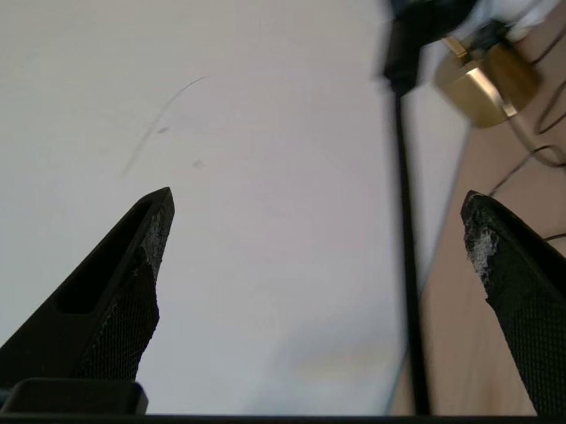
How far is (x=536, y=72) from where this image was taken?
55.4 cm

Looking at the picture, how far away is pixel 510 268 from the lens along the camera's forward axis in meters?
0.091

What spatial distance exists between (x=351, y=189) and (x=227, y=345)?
240 millimetres

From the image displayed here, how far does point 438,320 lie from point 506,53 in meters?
0.387

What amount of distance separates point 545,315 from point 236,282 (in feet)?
1.067

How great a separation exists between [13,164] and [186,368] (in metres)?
0.229

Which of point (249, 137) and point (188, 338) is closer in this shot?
point (188, 338)

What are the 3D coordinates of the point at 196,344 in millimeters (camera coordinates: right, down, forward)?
(-79, 121, 350)

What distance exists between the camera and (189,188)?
38.8cm

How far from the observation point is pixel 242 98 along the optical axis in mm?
448

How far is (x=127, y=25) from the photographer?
40.6 cm

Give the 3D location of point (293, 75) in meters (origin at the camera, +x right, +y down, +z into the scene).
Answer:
(0.014, -0.173, 0.492)

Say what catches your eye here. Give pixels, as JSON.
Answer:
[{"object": "cable", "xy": [410, 264]}]

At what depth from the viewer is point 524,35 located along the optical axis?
0.664 metres

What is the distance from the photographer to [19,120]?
0.335 metres

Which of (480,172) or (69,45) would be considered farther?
(480,172)

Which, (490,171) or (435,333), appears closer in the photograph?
(435,333)

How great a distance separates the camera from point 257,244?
0.405m
